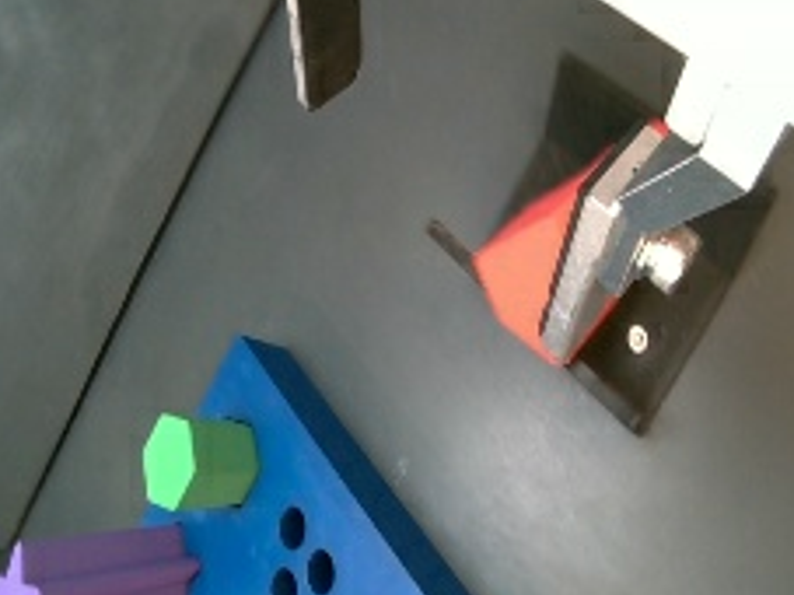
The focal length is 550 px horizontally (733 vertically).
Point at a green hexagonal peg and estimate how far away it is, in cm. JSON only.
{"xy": [190, 463], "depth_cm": 29.1}
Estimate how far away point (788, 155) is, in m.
0.278
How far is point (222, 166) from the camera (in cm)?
45.7
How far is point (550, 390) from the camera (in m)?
0.313
